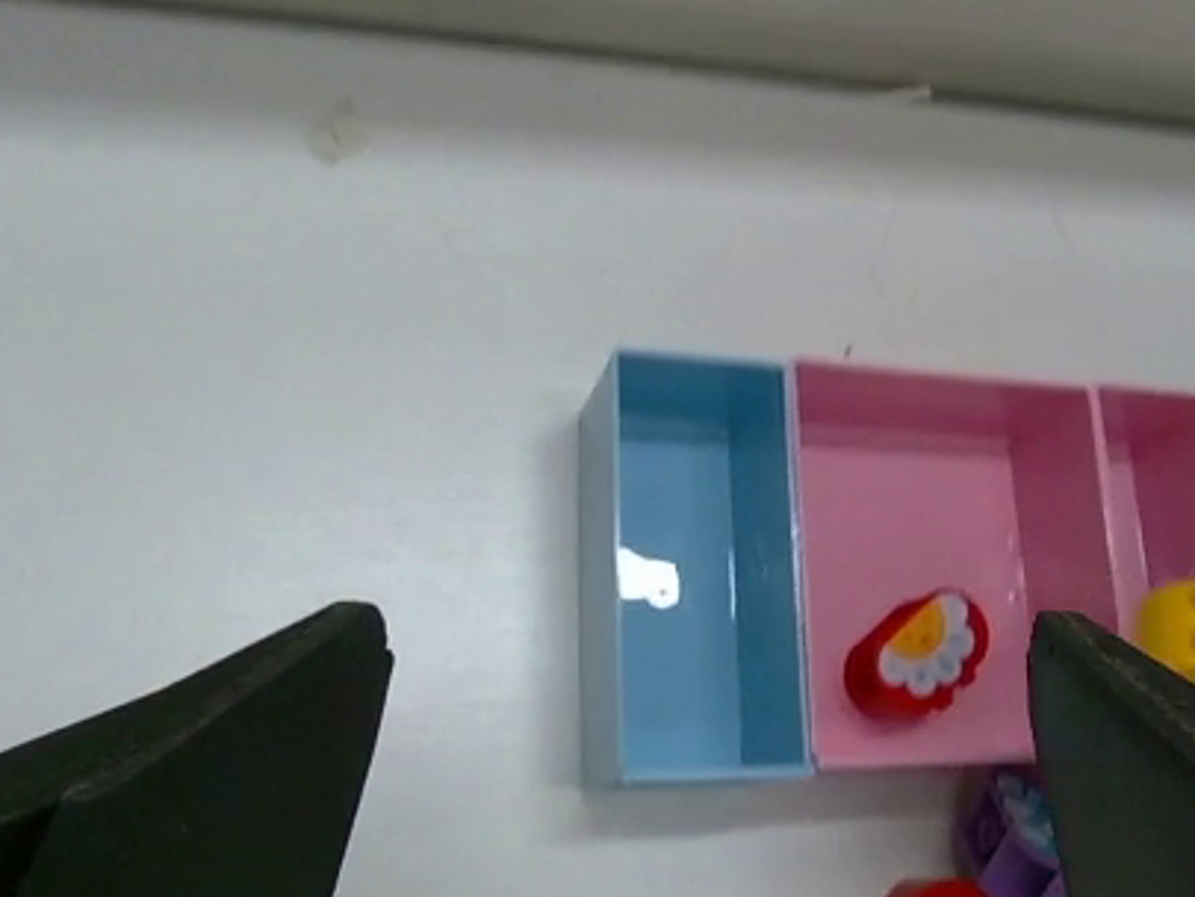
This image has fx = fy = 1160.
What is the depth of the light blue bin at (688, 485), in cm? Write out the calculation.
Real span: about 17.7 cm
Opposite edges: (681, 359), (698, 780)
Span in pixels = sqrt((698 - 681)^2 + (780 - 359)^2) = 421 px
Depth = focal length * real span / span in pixels = 1160 * 17.7 / 421 = 48.8 cm
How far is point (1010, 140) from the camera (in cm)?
65.2
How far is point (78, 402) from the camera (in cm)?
45.4
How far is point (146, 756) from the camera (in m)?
0.09
